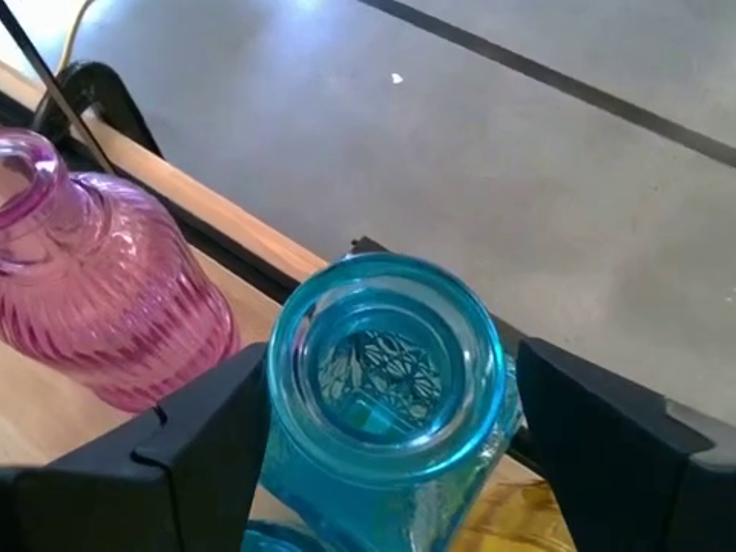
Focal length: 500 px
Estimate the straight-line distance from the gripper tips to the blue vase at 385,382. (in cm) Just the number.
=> 0.6
